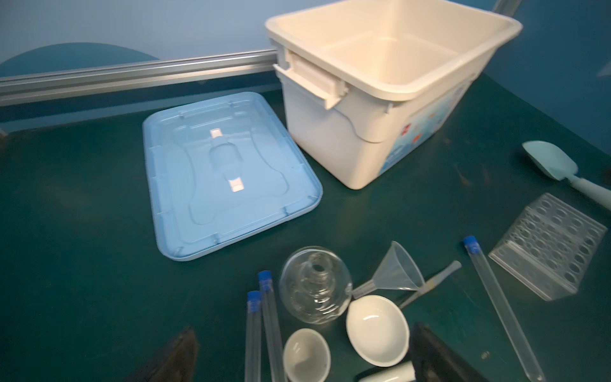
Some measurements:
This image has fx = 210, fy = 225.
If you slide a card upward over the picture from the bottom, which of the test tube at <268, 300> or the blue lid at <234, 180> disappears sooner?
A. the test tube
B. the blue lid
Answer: A
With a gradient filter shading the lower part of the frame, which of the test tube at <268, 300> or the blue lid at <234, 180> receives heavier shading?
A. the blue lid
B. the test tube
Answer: B
